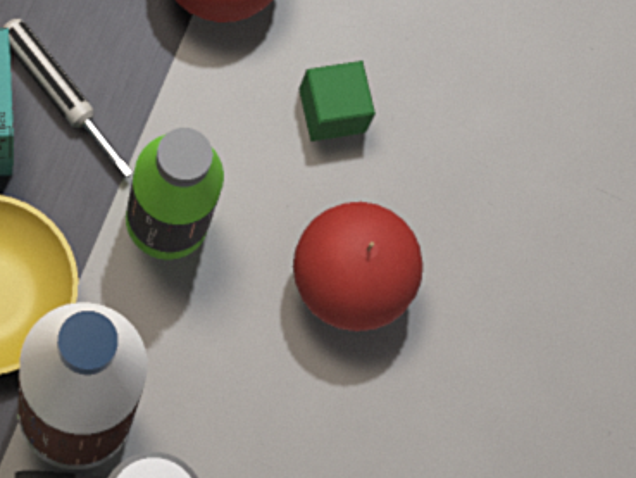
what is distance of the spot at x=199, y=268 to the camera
approximately 114.0 centimetres
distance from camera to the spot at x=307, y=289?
approximately 109.9 centimetres
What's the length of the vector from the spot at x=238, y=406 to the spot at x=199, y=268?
approximately 8.7 centimetres
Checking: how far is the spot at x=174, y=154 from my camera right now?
approximately 103.3 centimetres
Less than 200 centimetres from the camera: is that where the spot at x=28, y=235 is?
yes
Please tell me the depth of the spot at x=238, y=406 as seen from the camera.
approximately 112.0 centimetres
